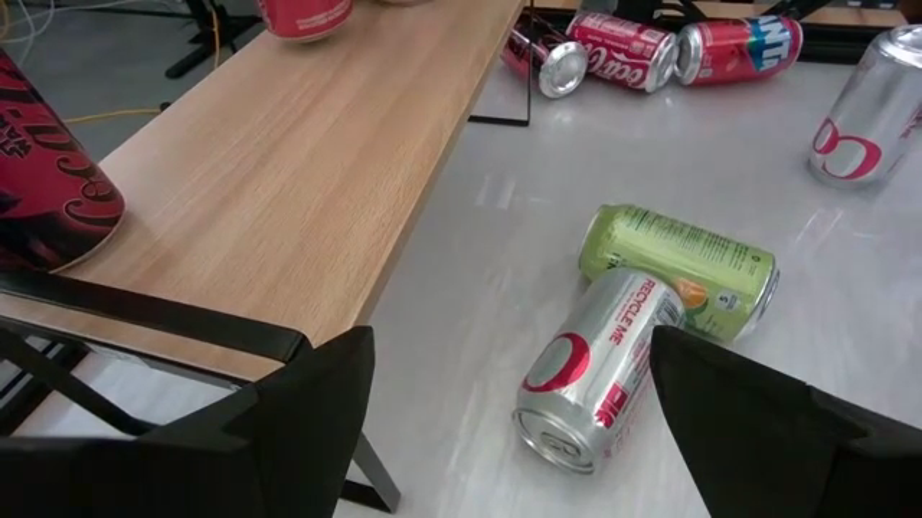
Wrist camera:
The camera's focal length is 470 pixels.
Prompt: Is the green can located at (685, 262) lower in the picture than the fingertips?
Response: No.

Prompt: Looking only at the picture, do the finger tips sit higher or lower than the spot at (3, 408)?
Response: In the picture, the finger tips appear higher than the spot at (3, 408).

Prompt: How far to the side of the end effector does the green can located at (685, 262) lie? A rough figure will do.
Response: The lateral move that lines the hand up with the green can located at (685, 262) is 13 centimeters right.

